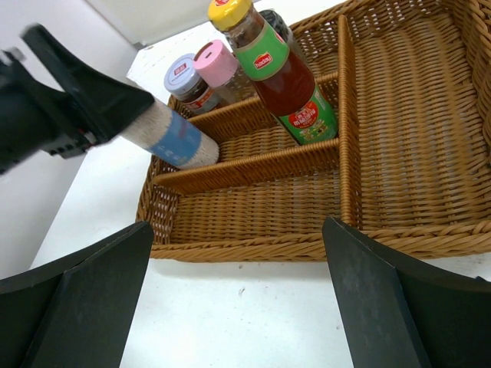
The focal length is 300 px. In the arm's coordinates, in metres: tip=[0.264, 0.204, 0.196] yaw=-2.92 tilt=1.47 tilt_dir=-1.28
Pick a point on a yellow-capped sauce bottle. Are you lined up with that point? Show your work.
Yellow-capped sauce bottle: pixel (276, 76)
Spot straight below the gripper: (346, 293)
Error right in the image ≈ 0.012 m, after correcting for the viewing angle (in raw pixels, the point is left of the landing spot)
Error up in the image ≈ 0.146 m
Image right, in the arm's axes = (cos(yaw), sin(yaw)) = (cos(-2.92), sin(-2.92)) = (-0.976, -0.220)
Image up, in the arm's axes = (-sin(yaw), cos(yaw)) = (0.220, -0.976)
Move = error right * image right + error up * image up = 0.012 * (-0.976, -0.220) + 0.146 * (0.220, -0.976) = (0.020, -0.145) m
Goal = tip + move = (0.264, 0.204) + (0.020, -0.145) = (0.284, 0.059) m
Length of the move = sqrt(0.020^2 + (-0.145)^2) = 0.146 m
Lined up (within 0.02 m)? 0.146 >= 0.02, so no
